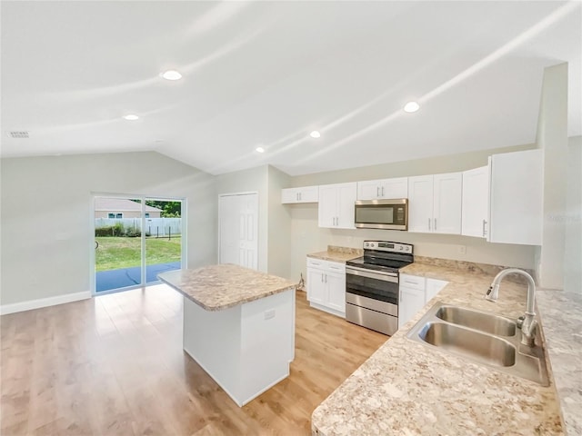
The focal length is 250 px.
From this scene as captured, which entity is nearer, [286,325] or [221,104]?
[286,325]

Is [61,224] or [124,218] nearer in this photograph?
[61,224]

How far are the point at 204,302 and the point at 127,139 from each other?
3431 mm

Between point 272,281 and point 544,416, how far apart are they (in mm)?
1979

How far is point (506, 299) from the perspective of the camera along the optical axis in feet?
6.89

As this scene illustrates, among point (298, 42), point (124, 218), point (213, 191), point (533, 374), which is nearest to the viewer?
point (533, 374)

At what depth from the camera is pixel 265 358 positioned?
2291 millimetres

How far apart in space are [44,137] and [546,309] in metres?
5.08

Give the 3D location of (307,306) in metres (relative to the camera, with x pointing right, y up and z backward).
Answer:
(0.29, -1.54, -4.36)

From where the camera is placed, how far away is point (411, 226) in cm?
346

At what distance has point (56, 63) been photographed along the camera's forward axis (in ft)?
5.10

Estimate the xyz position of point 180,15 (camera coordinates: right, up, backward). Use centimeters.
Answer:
(-61, 112, -139)

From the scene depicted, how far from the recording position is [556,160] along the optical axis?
1.87m

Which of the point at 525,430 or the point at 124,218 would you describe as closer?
the point at 525,430

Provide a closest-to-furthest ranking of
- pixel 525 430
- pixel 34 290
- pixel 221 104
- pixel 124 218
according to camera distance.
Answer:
pixel 525 430 → pixel 221 104 → pixel 34 290 → pixel 124 218

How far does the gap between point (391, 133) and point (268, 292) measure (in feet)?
8.08

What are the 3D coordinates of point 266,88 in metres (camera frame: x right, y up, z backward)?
(-0.26, 1.37, -2.65)

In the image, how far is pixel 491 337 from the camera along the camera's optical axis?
4.89ft

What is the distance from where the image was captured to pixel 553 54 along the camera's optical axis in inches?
68.5

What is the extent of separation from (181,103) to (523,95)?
10.8 ft

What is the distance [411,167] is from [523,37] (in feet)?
6.96

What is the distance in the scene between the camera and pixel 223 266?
10.4ft

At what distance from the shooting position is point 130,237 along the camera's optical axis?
5.42m
